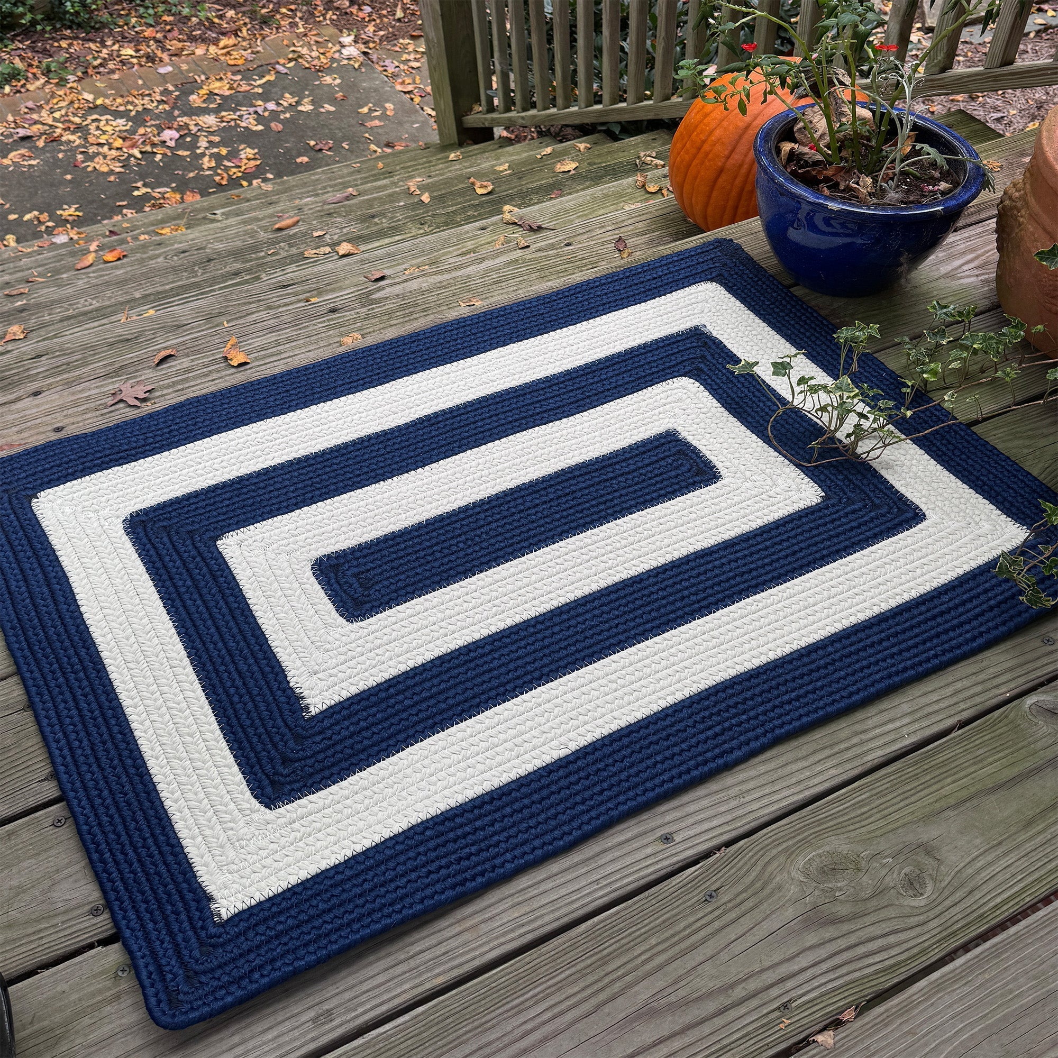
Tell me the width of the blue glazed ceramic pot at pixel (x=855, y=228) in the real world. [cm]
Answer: approximately 24.7 centimeters
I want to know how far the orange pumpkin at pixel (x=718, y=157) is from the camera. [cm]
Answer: approximately 169.1 centimeters
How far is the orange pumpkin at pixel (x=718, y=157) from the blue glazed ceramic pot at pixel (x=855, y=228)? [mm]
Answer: approximately 272 millimeters
